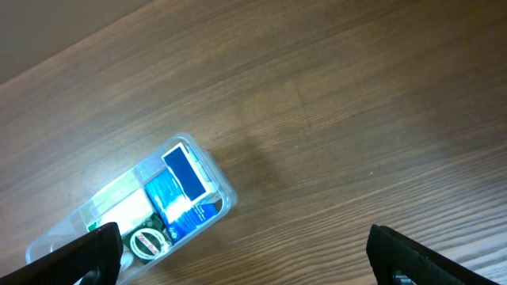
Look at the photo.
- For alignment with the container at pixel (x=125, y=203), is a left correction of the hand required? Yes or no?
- yes
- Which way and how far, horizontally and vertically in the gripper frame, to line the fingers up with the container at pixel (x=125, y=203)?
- left by 8.4 inches and down by 8.0 inches
